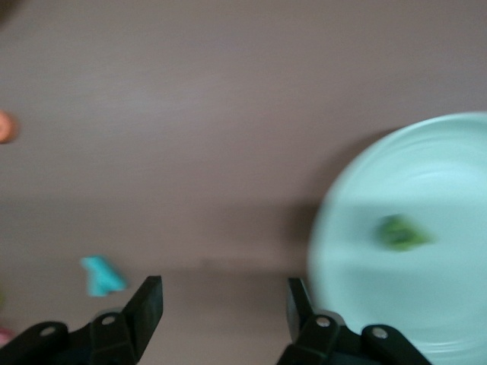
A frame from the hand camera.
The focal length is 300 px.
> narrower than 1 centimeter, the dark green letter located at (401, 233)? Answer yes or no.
no
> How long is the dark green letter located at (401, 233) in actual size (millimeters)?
33 millimeters or so.
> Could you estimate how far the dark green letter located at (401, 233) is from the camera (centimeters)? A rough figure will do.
Maybe 22 centimeters.
